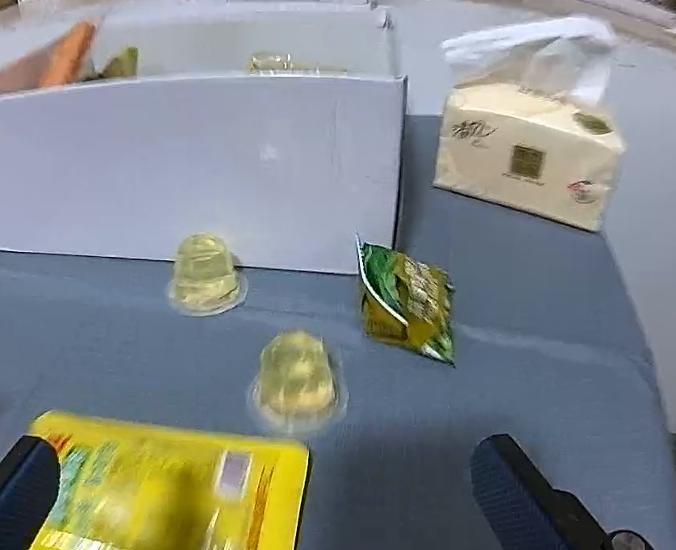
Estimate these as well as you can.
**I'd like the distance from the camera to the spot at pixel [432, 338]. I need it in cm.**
23.4 centimeters.

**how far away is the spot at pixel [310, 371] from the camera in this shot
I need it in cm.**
20.8 centimeters.

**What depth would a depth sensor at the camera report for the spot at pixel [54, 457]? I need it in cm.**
9.4 centimeters.

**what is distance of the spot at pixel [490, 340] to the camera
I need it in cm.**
25.6 centimeters.

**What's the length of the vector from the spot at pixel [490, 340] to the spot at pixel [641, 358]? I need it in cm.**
10.0 centimeters.

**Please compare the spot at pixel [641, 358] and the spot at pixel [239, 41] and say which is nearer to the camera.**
The spot at pixel [641, 358].

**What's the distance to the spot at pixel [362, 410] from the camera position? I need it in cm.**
22.0 centimeters.

